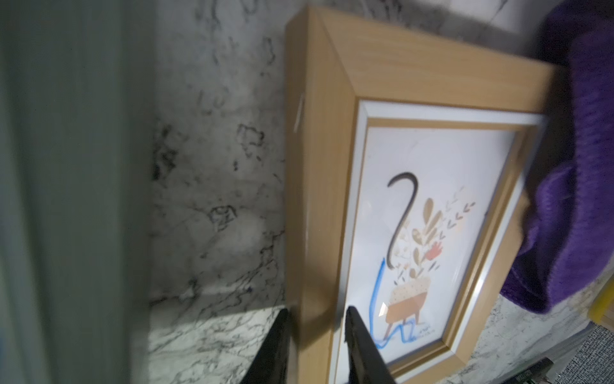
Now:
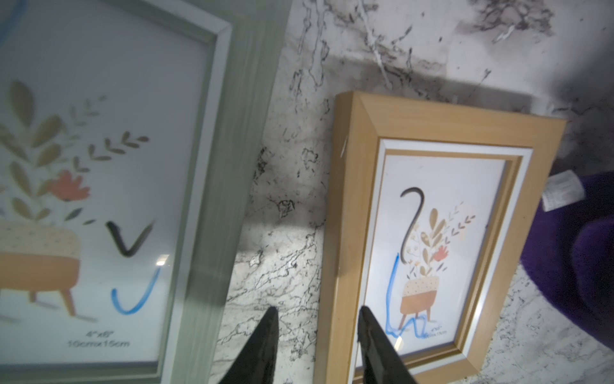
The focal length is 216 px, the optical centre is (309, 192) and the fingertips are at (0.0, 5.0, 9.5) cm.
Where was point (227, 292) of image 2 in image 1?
[151, 341]
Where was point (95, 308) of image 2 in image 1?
out of view
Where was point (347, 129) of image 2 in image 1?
[302, 84]
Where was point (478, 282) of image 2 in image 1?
[473, 276]
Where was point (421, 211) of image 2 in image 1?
[413, 203]
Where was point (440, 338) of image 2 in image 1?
[428, 337]
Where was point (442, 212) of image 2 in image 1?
[439, 201]
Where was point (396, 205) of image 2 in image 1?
[382, 198]
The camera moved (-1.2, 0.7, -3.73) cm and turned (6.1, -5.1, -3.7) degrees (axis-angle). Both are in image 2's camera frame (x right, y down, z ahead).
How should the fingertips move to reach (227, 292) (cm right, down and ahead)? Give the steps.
Same point in image 1: (151, 341)
Lens distortion: small
With the camera's turn undone = (151, 341) rotated by (-6.1, 5.1, 3.7) degrees = (158, 356)
Disparity in x = 158 - 227 = -69 px
Pixels from centre = 158 - 309 = -151 px
Depth = (focal length * move right - pixels from centre * move ahead) / disparity = (216 * (-1.2) - (-151) * (-3.73)) / (-69) = (-259.2 - 563.23) / (-69) = -822.43 / (-69) = 11.9 cm
Right of the camera ~ -4.6 cm
Down from the camera ~ 5.2 cm
Offset = (right, down, depth) - fingertips = (-4.6, 5.2, 11.9) - (0.0, 5.0, 9.5) = (-4.6, 0.2, 2.4) cm
Between the fingers? no
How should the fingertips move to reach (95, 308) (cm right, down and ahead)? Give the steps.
Same point in image 1: out of view, so can't triangulate
Depth by eye ~ 10.1 cm
Right of the camera ~ -10.1 cm
Down from the camera ~ 5.1 cm
Offset = (right, down, depth) - fingertips = (-10.1, 5.1, 10.1) - (0.0, 5.0, 9.5) = (-10.1, 0.1, 0.6) cm
Between the fingers? no
